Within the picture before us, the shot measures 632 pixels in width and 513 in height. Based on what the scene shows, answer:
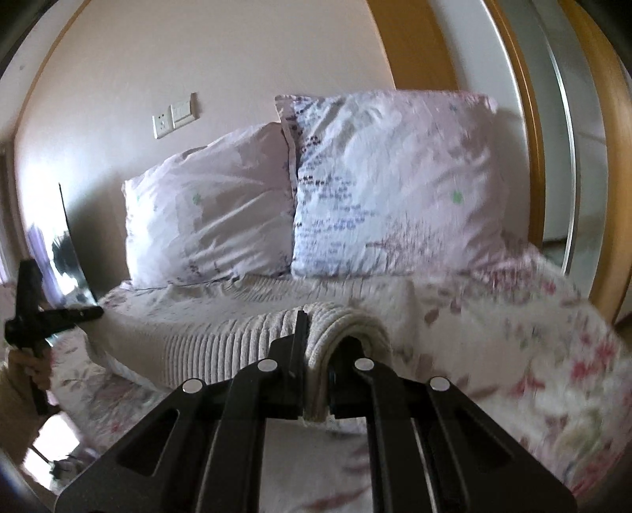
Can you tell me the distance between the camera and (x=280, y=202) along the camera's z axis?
486 mm

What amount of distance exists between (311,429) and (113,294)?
2.483ft

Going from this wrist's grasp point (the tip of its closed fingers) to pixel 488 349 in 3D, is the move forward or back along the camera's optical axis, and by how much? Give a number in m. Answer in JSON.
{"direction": "forward", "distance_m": 0.084}

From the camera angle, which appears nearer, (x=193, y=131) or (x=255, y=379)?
(x=255, y=379)

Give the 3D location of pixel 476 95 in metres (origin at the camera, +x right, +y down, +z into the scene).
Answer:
(0.365, -0.367, 0.373)

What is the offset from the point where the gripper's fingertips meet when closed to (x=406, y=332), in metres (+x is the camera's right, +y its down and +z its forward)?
(0.113, 0.059, 0.152)

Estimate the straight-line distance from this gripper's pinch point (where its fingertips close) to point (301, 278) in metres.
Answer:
0.34

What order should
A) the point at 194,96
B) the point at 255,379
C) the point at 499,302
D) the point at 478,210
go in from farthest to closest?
the point at 194,96 → the point at 478,210 → the point at 499,302 → the point at 255,379

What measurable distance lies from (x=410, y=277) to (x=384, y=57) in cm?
49.8

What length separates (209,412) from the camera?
62 mm

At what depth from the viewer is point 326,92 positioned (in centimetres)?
47.3

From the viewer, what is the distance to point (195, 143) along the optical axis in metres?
0.57

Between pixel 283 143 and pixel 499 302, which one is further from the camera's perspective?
pixel 283 143

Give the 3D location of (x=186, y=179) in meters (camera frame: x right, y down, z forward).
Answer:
(-0.285, -0.170, 0.464)

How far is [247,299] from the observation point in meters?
0.43

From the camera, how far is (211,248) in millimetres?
484

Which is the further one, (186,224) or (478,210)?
(186,224)

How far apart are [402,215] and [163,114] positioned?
0.72 m

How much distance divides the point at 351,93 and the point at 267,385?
0.53 metres

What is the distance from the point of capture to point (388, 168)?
0.39m

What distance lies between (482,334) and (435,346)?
0.07 metres

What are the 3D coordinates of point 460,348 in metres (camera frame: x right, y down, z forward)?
(0.167, 0.106, 0.231)

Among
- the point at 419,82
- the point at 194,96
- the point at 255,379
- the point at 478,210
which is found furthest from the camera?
the point at 194,96

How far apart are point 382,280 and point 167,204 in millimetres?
484

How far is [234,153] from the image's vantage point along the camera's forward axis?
454mm

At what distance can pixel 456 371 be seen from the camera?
0.20 m

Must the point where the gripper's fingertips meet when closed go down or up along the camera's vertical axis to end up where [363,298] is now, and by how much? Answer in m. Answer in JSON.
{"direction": "down", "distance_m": 0.027}
